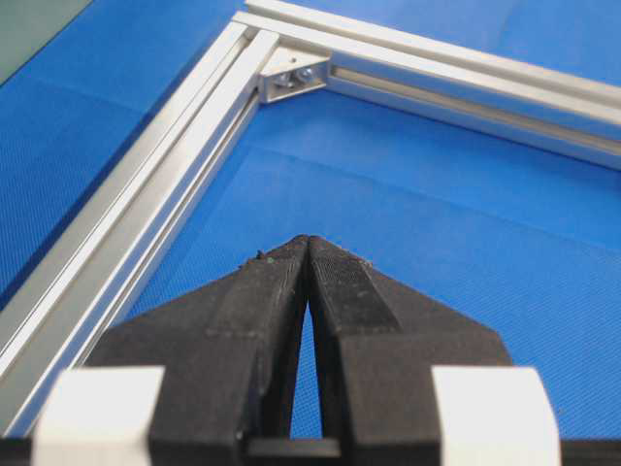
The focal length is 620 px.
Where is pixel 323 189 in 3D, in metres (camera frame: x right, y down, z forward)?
(0.012, -0.019, 0.301)

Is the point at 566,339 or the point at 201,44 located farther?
the point at 201,44

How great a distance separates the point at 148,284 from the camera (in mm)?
261

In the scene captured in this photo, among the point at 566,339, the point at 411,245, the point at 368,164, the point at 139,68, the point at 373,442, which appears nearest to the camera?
the point at 373,442

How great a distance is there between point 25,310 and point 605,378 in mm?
222

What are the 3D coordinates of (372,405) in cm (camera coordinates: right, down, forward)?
(0.8, 1.8, 6.4)

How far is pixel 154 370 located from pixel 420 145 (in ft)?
0.90

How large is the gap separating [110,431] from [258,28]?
0.31 m

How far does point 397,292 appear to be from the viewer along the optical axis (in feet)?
0.32

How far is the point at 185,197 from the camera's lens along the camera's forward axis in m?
0.28

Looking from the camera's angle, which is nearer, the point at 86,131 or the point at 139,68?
the point at 86,131

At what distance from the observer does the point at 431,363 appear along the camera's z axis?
0.229 feet

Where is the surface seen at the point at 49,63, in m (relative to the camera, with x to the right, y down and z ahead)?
(-0.144, -0.095, 0.353)

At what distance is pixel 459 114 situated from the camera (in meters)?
0.33

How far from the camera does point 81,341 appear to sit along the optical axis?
0.22 metres

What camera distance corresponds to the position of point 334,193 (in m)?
0.30

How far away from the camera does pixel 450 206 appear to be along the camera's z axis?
29.8 cm

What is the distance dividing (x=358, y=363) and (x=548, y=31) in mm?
390

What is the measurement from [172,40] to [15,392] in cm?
24.0

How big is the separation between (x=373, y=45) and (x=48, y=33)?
0.20 meters

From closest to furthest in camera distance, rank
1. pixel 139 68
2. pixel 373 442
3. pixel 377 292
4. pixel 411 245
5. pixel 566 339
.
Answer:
pixel 373 442 → pixel 377 292 → pixel 566 339 → pixel 411 245 → pixel 139 68

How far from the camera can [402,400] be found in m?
0.07

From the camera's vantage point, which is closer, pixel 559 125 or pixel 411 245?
pixel 411 245
